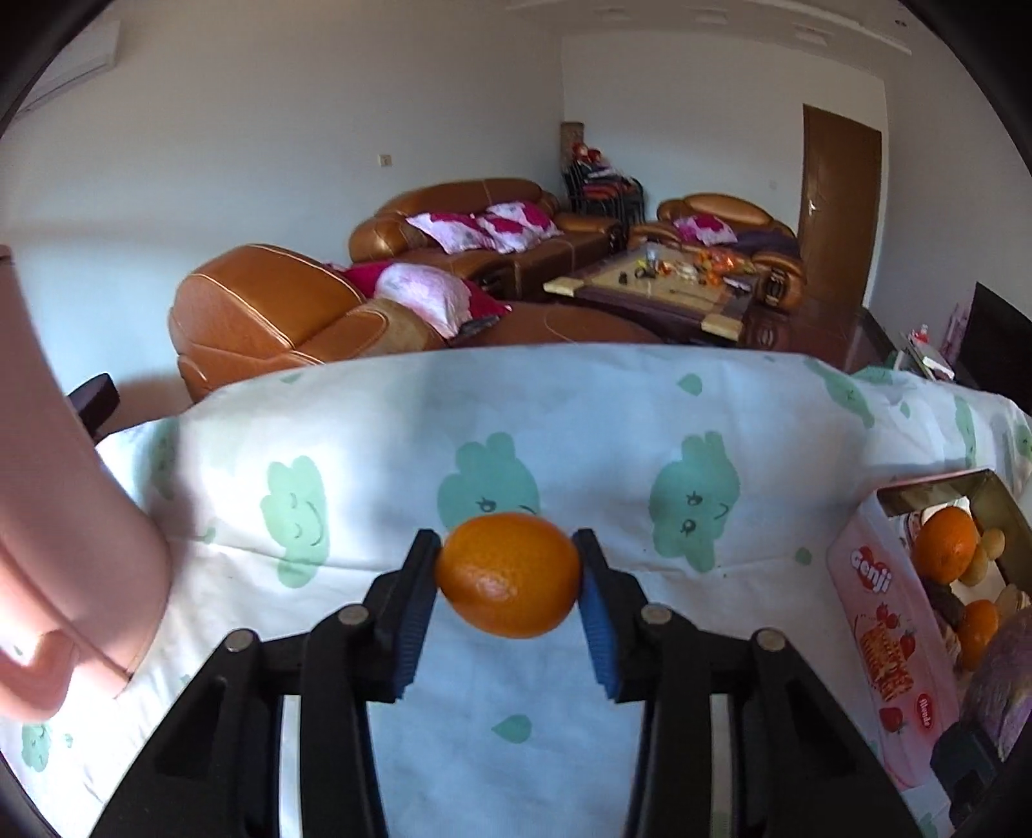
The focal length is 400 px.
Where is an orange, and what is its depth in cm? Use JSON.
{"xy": [507, 571], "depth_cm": 9.6}
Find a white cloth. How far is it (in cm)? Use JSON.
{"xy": [503, 737], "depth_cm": 11.0}
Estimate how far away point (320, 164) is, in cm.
171.1
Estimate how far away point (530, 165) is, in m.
3.142
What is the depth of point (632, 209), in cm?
329.6
